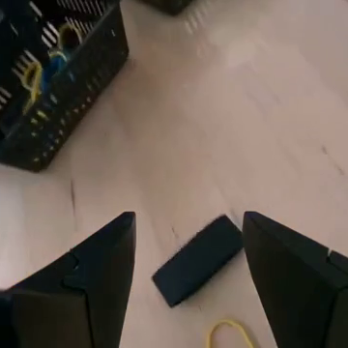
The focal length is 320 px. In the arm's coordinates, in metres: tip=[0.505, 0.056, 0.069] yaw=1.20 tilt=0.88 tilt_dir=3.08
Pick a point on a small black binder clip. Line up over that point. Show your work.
Small black binder clip: pixel (196, 260)
Where the gripper would land: (226, 260)
Offset right in the picture ≈ -0.015 m
Offset up in the picture ≈ 0.001 m
Picture right, in the arm's axes = (cos(yaw), sin(yaw)) = (cos(1.20), sin(1.20)) = (0.362, 0.932)
Picture up, in the arm's axes = (-sin(yaw), cos(yaw)) = (-0.932, 0.362)
Move = offset right · picture right + offset up · picture up = -0.015 · (0.362, 0.932) + 0.001 · (-0.932, 0.362) = (-0.006, -0.014) m
Target = tip + move = (0.505, 0.056) + (-0.006, -0.014) = (0.499, 0.042) m
Distance to move = √((-0.006)² + (-0.014)²) = 0.015 m
Lined up already (within 0.02 m)? 0.015 < 0.02, so yes
